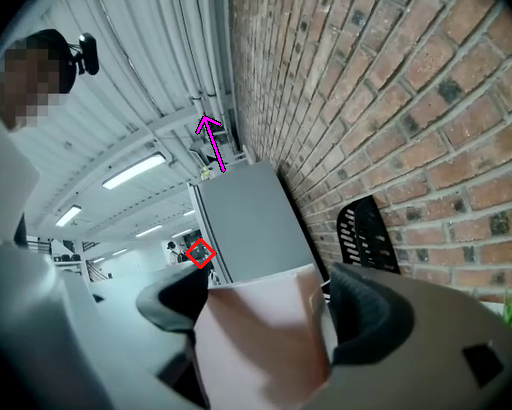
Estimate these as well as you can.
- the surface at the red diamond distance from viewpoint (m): 4.16
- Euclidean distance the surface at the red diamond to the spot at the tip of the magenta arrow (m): 3.93
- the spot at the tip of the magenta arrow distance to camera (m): 1.39
